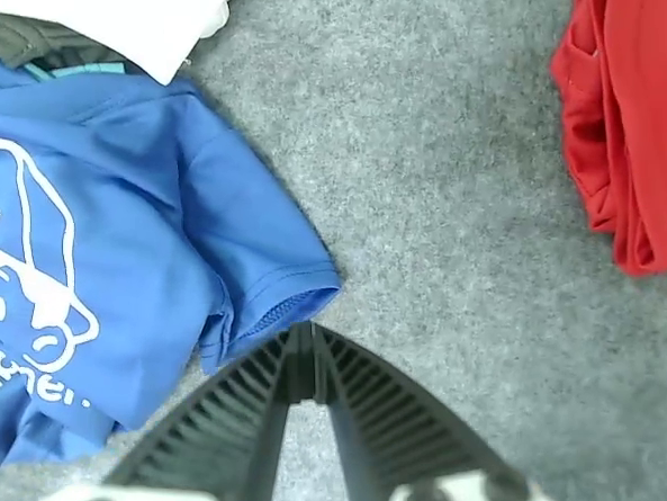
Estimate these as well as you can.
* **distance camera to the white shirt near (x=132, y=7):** 23.5 centimetres
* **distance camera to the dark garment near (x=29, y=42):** 23.7 centimetres
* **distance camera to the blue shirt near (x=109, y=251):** 23.3 centimetres
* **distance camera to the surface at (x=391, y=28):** 25.8 centimetres
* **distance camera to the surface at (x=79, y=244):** 23.2 centimetres
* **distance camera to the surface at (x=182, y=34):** 24.2 centimetres
